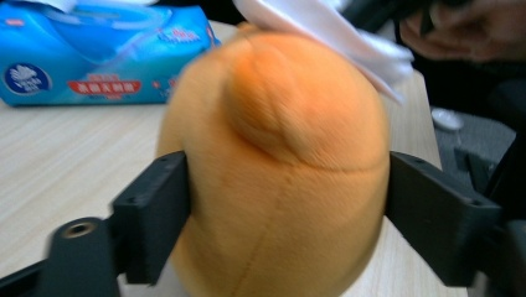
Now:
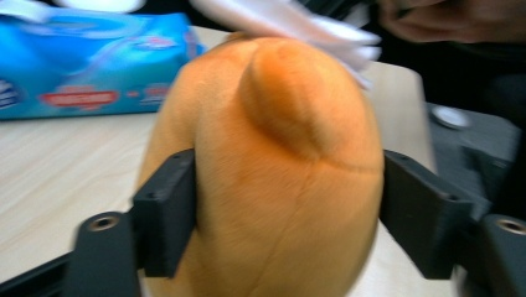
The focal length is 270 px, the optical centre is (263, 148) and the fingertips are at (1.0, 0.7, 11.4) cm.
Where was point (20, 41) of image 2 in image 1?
[46, 29]
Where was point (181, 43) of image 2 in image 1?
[203, 37]
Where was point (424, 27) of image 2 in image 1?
[444, 45]
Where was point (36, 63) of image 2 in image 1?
[63, 51]
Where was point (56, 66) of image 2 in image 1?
[82, 54]
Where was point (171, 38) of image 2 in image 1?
[194, 32]
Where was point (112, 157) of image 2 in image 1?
[138, 145]
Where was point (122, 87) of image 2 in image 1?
[146, 77]
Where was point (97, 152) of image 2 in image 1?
[123, 140]
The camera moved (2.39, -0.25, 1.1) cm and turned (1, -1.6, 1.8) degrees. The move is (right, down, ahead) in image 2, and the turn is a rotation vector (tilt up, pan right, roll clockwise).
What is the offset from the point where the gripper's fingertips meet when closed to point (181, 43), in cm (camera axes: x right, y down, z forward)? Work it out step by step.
Match in image 1: (203, 37)
Lens distortion: small
Corrected for the turn = (203, 37) rotated by (-1, 1.6, -1.8) degrees = (208, 45)
Shift in x = 208 - 181 = 27 px
Pixels from centre = 208 - 263 = -55 px
Depth = (focal length · move right - pixels from centre · move ahead) / shift = (270 · 2.39 - (-55) · 1.1) / 27 = (645.3 - (-60.5)) / 27 = 705.8 / 27 = 26.1 cm
Right of the camera = (x - centre x) · depth / focal length = (181 - 263) · 26.1 / 270 = -7.9 cm
Down from the camera = (y - centre y) · depth / focal length = (43 - 148) · 26.1 / 270 = -10.2 cm
From the fingertips = (right, down, depth) - fingertips = (-7.9, -10.2, 26.1) - (1.0, 0.7, 11.4) = (-8.9, -10.9, 14.7) cm
Between the fingers? no
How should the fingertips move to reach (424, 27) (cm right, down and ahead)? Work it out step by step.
Match in image 1: (444, 45)
Lens distortion: small
Corrected for the turn = (444, 45) rotated by (-1, 1.6, -1.8) degrees = (451, 43)
Shift in x = 451 - 424 = 27 px
Pixels from centre = 451 - 263 = 188 px
Depth = (focal length · move right - pixels from centre · move ahead) / shift = (270 · 2.39 - 188 · 1.1) / 27 = (645.3 - 206.8) / 27 = 438.5 / 27 = 16.2 cm
Right of the camera ≈ 9.8 cm
Down from the camera ≈ -7.4 cm
From the fingertips = (right, down, depth) - fingertips = (9.8, -7.4, 16.2) - (1.0, 0.7, 11.4) = (8.8, -8.1, 4.8) cm
Between the fingers? no
